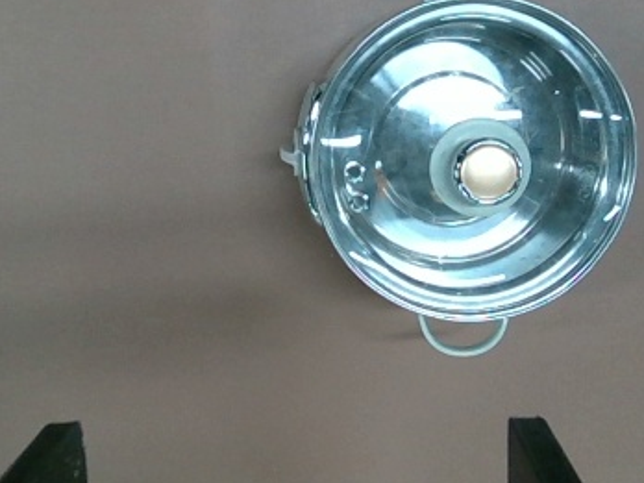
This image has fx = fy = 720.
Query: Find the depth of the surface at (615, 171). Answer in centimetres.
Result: 53.2
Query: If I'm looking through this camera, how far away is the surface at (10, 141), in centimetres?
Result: 65.2
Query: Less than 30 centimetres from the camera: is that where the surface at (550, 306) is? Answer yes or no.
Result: no
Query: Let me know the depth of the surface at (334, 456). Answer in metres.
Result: 0.717
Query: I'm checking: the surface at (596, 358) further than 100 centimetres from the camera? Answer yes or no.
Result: no
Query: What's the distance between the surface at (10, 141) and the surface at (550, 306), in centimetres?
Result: 52.3
